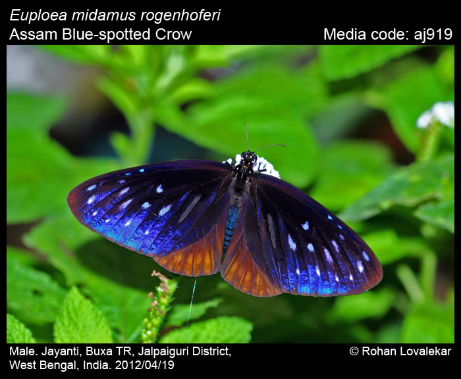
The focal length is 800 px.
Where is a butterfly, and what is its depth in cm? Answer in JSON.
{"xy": [228, 228], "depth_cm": 23.2}
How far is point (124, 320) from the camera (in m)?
0.245
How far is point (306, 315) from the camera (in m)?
0.283
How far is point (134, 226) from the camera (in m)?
0.225
